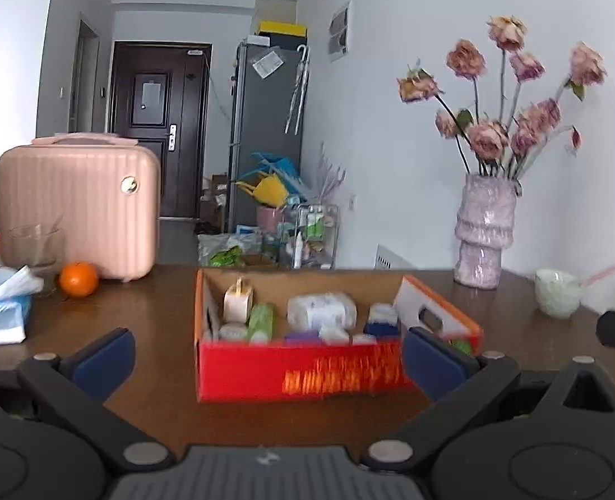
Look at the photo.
**Question:** Estimate how far from the lens pixel <122, 40> is. Answer in meters. A rough figure will do.
**Answer:** ~4.1 m

**Question:** Can you tell how far pixel <14, 49> is from the camera, in meters? A rough figure will do.
**Answer:** ~2.1 m

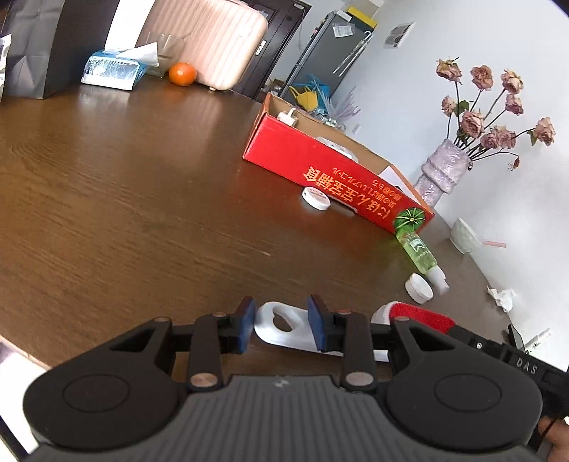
**Question:** Estimate how far from the lens pixel <228, 345> is. Answer in meters. A rough figure will do.
**Answer:** ~0.1 m

**Question:** Can you tell how far pixel <446, 122> is from the camera, in meters? A rough figure will do.
**Answer:** ~1.1 m

